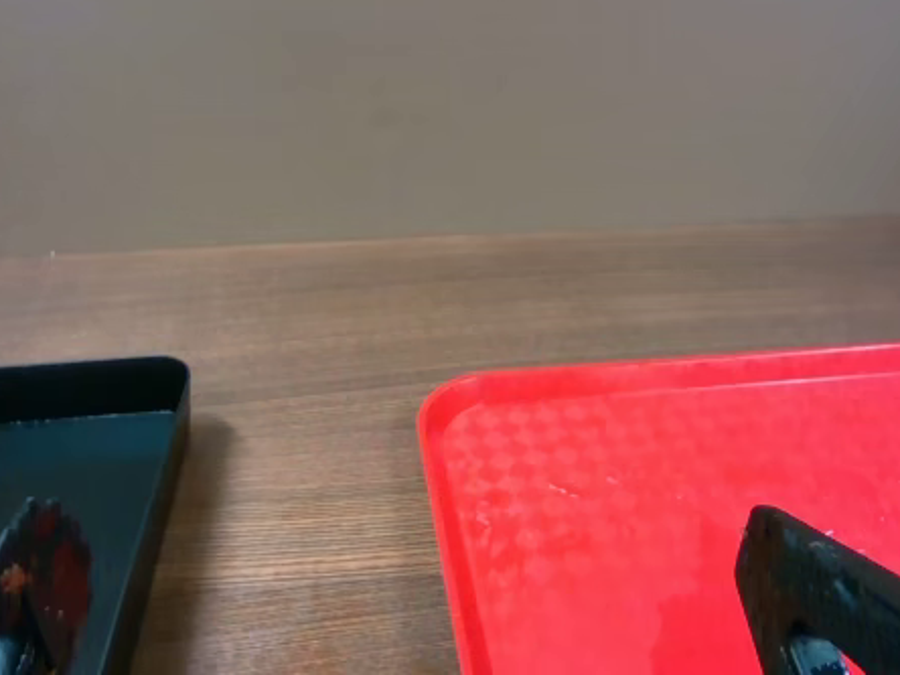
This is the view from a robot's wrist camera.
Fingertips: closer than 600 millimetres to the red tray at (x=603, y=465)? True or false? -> true
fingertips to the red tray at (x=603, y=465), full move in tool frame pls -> right: 101 millimetres / down: 153 millimetres / forward: 207 millimetres
